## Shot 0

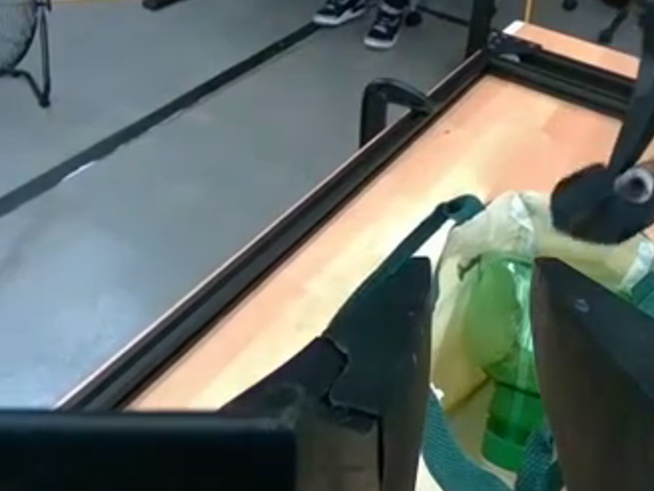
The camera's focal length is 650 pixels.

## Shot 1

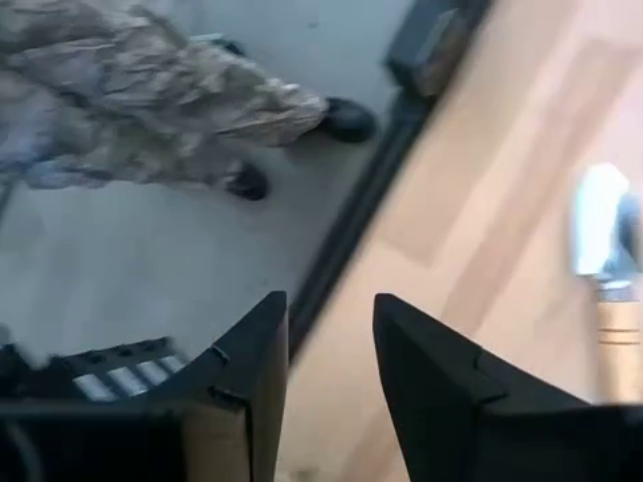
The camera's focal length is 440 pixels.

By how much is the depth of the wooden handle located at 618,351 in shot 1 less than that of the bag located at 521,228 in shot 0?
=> 97 millimeters
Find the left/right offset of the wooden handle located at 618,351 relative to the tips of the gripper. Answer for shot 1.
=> right: 180 millimeters
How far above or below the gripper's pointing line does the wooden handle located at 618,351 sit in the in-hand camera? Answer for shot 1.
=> down: 95 millimeters
